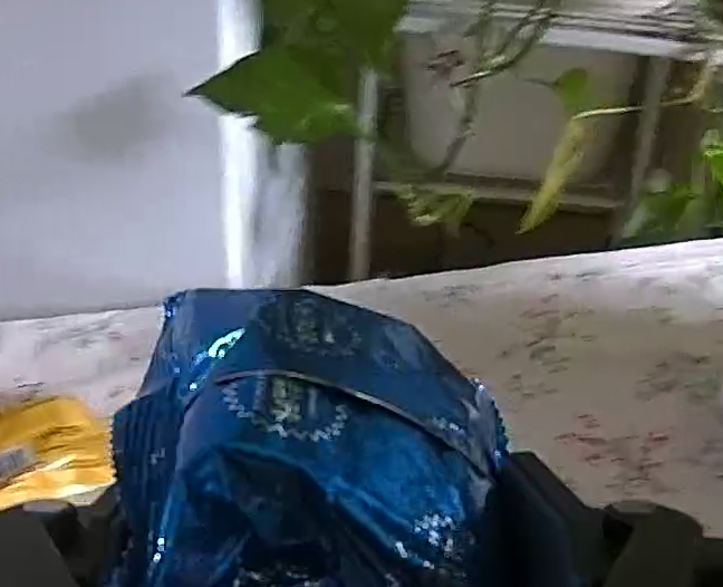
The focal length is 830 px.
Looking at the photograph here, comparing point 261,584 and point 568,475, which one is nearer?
point 261,584

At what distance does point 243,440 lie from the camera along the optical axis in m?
0.115

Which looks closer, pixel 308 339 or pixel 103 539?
pixel 103 539

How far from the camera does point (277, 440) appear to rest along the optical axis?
116 millimetres

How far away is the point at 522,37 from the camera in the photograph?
0.410 metres

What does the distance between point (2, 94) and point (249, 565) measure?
374 millimetres

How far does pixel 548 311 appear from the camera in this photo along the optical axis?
1.509ft

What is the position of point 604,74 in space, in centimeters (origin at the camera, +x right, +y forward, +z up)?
(20.6, 66.7, 18.5)

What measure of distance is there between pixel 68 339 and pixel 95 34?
0.161m

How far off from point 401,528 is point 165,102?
33.8cm

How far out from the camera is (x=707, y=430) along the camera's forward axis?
36.7 centimetres

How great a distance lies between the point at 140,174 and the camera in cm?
43.1

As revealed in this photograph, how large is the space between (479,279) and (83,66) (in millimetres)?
256

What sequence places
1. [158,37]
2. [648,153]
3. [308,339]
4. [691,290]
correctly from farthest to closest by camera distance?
[648,153] > [691,290] > [158,37] > [308,339]

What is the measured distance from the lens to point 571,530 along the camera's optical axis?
106mm

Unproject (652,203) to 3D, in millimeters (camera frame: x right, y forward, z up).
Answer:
(176, 479, 53)

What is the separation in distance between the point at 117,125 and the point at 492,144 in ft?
1.274

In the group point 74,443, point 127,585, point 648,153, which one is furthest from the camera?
point 648,153

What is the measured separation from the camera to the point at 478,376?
1.331 feet

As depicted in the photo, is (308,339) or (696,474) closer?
(308,339)

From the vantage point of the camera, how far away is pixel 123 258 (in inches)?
18.04

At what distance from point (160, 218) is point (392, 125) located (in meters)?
0.338

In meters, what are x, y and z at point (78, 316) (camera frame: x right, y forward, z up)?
(-0.158, 0.446, -0.013)
